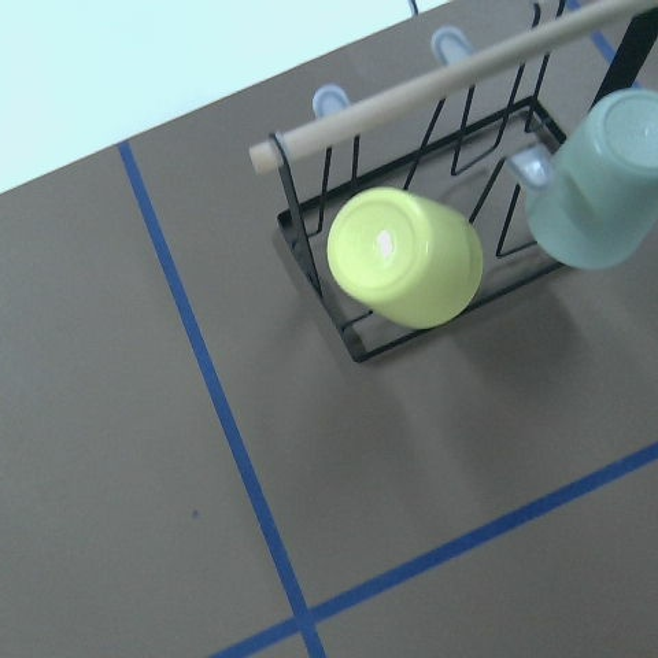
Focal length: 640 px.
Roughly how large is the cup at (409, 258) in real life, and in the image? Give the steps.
Real span: about 9.3 cm
Endpoints: (334, 221), (475, 291)
Apparent span = sqrt((475 - 334)^2 + (291 - 221)^2) = 157 px
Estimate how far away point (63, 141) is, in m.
0.676
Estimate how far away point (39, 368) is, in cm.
49.5
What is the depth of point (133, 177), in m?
0.548
